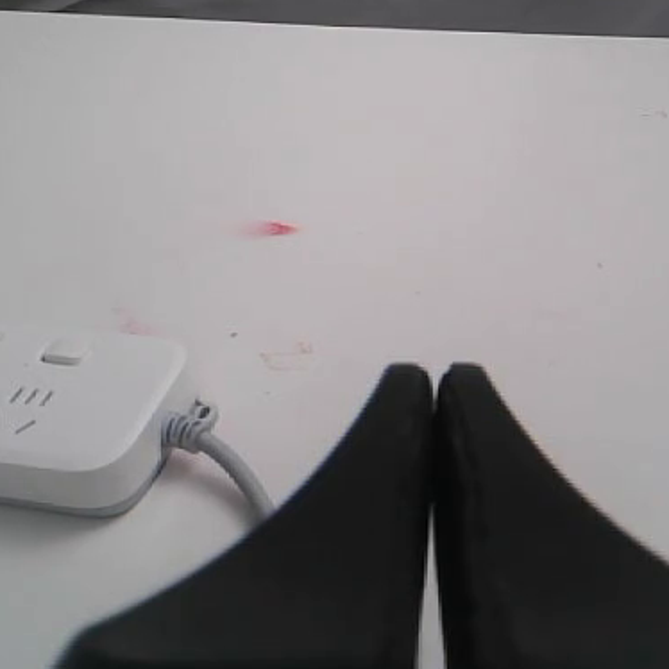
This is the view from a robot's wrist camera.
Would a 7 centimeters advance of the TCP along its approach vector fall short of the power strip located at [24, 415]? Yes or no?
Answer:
Yes.
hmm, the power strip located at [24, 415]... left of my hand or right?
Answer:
Left.
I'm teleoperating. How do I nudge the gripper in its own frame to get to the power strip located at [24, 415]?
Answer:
Left: 14.4 centimeters; down: 10.4 centimeters; forward: 17.9 centimeters.
